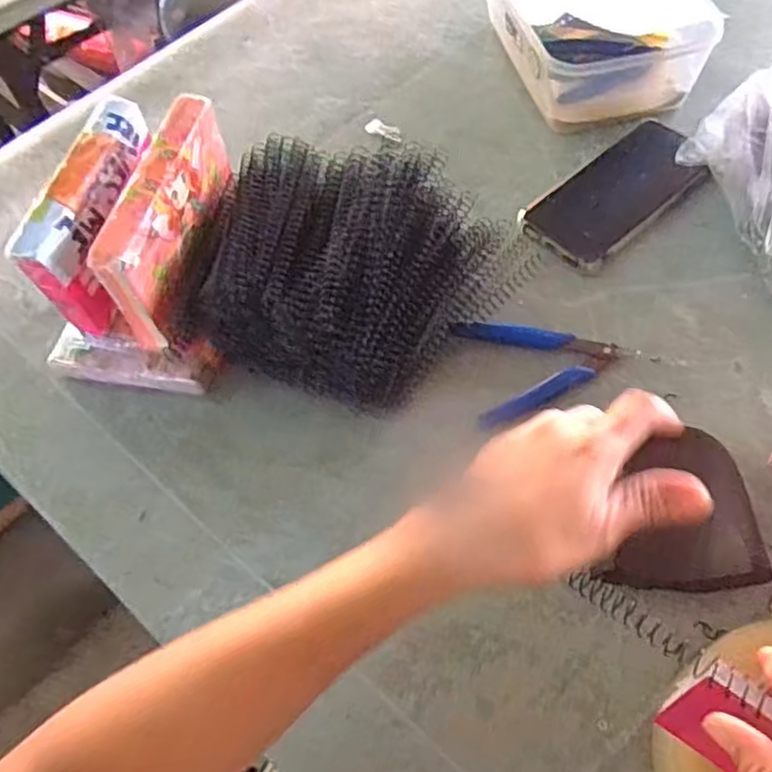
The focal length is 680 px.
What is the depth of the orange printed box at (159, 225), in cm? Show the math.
Edge pixels: (209, 100), (128, 329)
Actual span across the view ≈ 17.0 cm
Apparent span = sqrt((209 - 128)^2 + (329 - 100)^2) = 243 px
Distance = focal length * actual span / apparent span = 680 * 17.0 / 243 = 47.6 cm
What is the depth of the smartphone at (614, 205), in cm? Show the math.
Edge pixels: (540, 245), (685, 137)
Actual span across the view ≈ 14.8 cm
Apparent span = sqrt((685 - 540)^2 + (245 - 137)^2) = 181 px
Distance = focal length * actual span / apparent span = 680 * 14.8 / 181 = 55.6 cm
